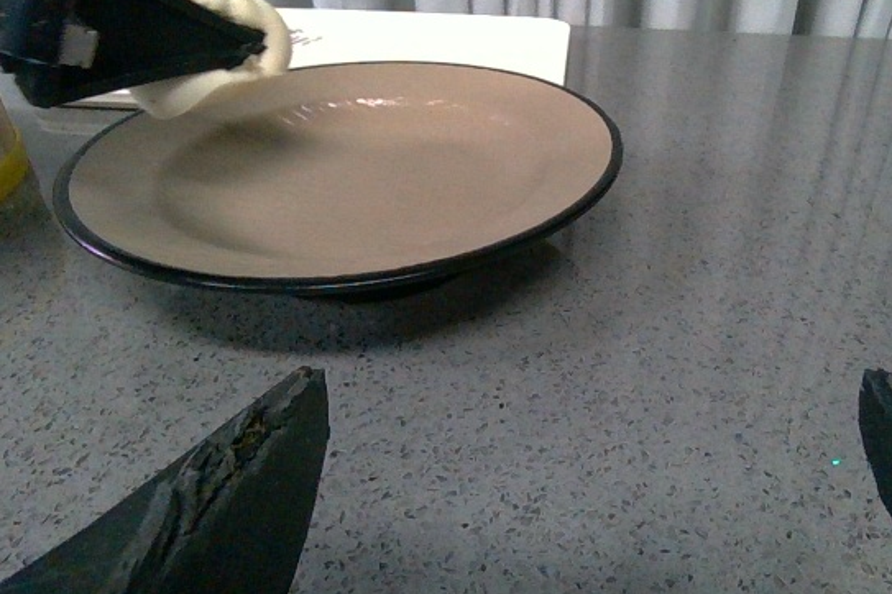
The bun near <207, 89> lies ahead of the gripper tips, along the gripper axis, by 20 centimeters.
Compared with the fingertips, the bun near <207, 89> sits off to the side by 15 centimeters left.
